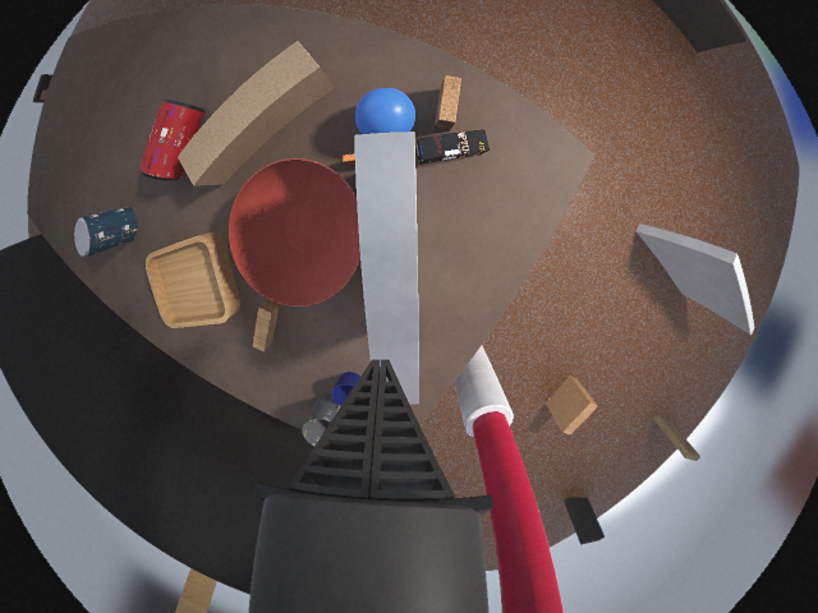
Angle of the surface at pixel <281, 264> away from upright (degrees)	46
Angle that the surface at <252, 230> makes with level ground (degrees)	55
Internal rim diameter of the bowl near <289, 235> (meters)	0.16
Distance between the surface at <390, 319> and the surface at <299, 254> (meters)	0.22
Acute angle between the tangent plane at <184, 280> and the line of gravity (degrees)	90
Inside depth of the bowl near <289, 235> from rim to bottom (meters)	0.07
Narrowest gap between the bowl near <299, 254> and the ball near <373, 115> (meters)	0.05
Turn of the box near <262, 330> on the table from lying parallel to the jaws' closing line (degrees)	68
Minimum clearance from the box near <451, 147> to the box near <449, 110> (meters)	0.01
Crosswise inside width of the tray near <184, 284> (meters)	0.12
